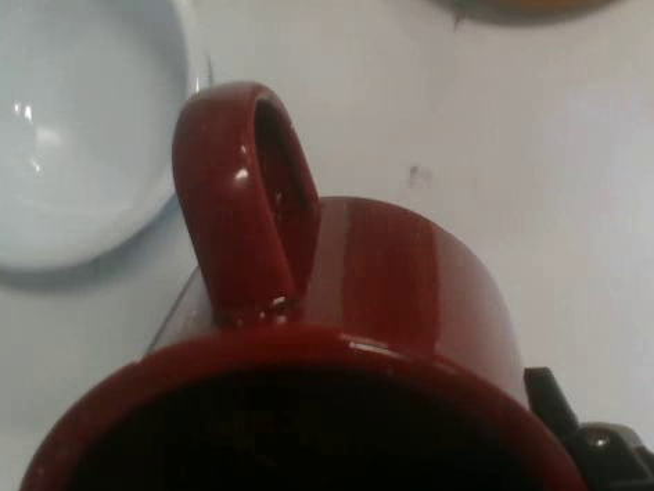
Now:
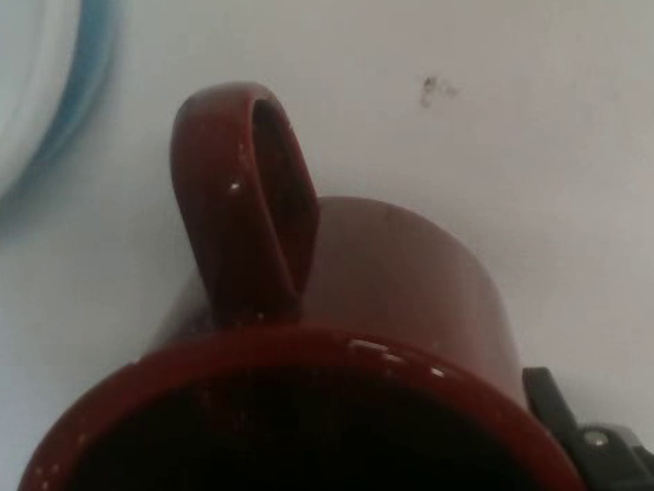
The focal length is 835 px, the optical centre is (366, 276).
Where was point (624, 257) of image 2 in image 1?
[539, 279]
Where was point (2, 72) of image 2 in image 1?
[128, 158]
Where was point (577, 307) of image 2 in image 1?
[509, 313]
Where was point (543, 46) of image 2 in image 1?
[482, 143]
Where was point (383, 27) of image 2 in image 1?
[380, 130]
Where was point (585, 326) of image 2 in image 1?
[515, 327]
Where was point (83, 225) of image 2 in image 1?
[172, 261]
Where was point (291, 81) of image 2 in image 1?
[319, 164]
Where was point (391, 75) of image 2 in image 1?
[385, 160]
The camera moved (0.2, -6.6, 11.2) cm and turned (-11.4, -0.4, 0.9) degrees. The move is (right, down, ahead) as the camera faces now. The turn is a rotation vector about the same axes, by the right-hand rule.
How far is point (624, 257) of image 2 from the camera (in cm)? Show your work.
Match in image 1: (539, 279)
Lens distortion: small
Without the rotation = (539, 279) rotated by (11.4, 0.4, -0.9) degrees = (547, 108)
Disparity in y = 108 - 257 = -149 px
Pixels from centre = 108 - 276 = -168 px
Depth = (focal length * move down - pixels from centre * move ahead) / disparity = (835 * (-6.6) - (-168) * 11.2) / (-149) = (-5511 - (-1881.6)) / (-149) = -3629.4 / (-149) = 24.4 cm
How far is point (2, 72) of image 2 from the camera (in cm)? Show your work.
Match in image 1: (128, 158)
Lens distortion: small
Without the rotation = (128, 158) rotated by (11.4, 0.4, -0.9) degrees = (119, -14)
Disparity in x = 119 - 2 = 117 px
Pixels from centre = 119 - 366 = -247 px
Depth = (focal length * move right - pixels from centre * move ahead) / disparity = (835 * 0.2 - (-247) * 11.2) / 117 = (167 - (-2766.4)) / 117 = 2933.4 / 117 = 25.1 cm
